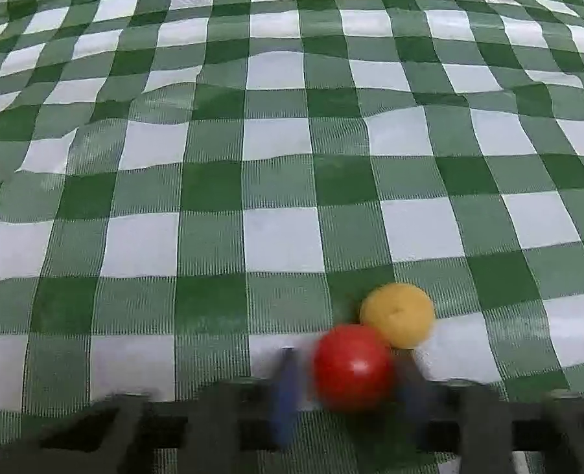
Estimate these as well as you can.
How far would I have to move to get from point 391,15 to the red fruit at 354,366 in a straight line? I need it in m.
About 0.259 meters

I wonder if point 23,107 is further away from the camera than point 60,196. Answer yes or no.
Yes

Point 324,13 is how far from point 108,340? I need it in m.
About 0.256 meters

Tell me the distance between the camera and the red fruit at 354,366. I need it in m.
About 0.148 meters

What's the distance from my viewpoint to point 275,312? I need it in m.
About 0.185 meters

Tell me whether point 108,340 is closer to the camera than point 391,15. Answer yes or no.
Yes

